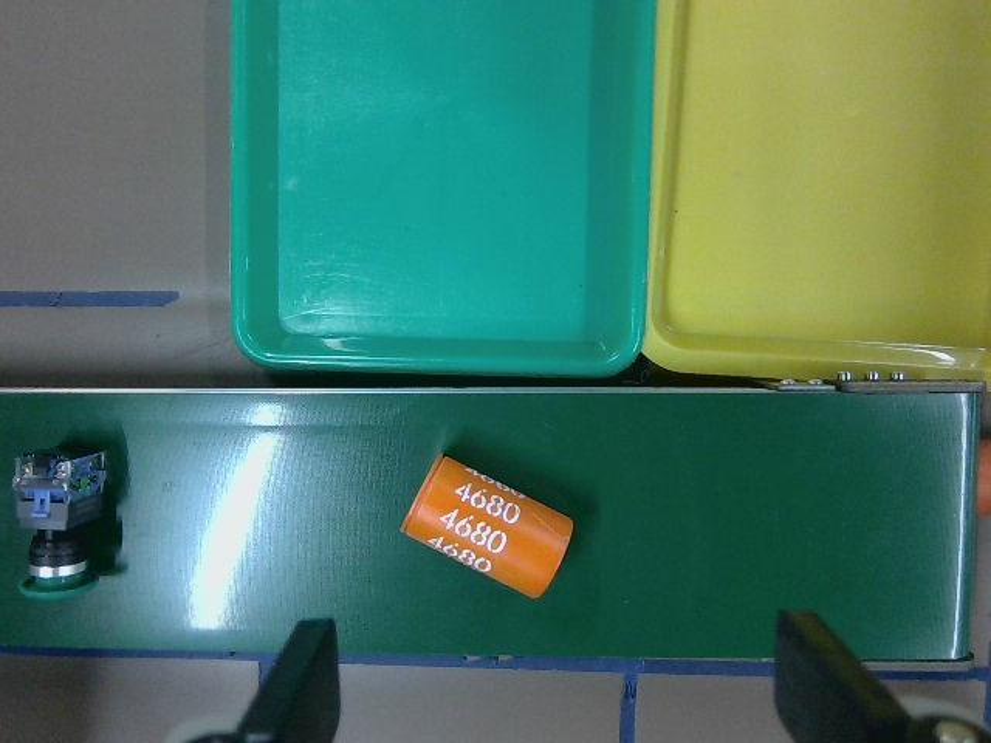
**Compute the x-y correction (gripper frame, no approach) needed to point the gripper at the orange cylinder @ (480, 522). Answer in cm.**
It's 2.2 cm left and 4.6 cm down in the gripper's frame.

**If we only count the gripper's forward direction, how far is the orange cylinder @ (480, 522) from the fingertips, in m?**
Approx. 0.214 m.

